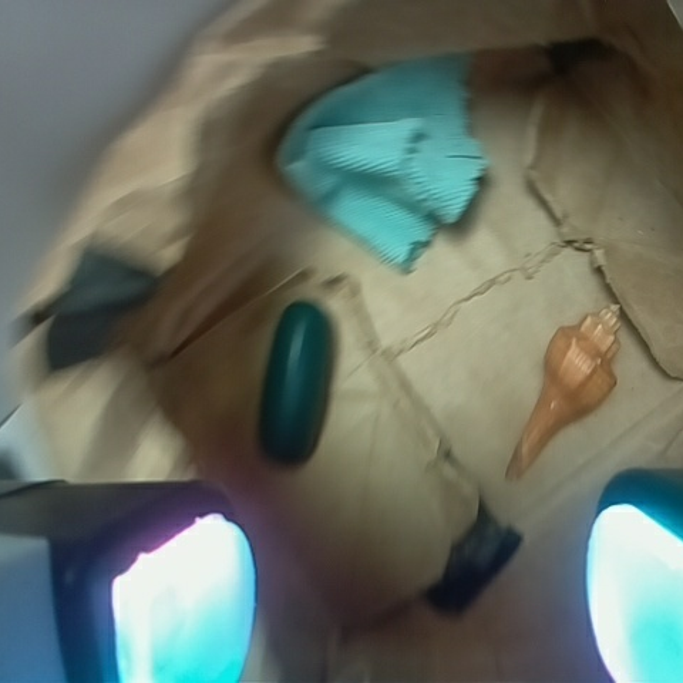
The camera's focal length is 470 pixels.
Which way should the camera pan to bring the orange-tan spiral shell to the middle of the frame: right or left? right
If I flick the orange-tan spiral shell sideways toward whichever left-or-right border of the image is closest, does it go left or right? right
